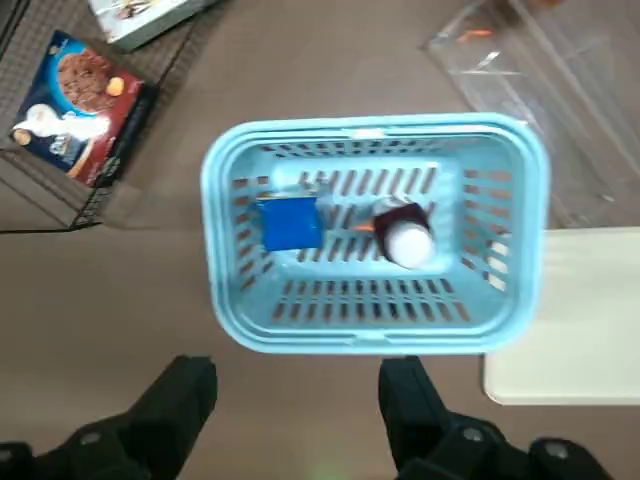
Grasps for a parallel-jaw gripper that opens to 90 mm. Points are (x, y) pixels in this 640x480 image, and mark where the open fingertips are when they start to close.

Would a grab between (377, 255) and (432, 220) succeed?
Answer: Yes

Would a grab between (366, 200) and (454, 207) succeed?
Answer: No

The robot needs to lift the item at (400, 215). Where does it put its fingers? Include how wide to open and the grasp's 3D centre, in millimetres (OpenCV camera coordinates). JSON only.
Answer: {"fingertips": [[378, 257], [431, 218]], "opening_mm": 63, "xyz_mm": [79, -6, 373]}

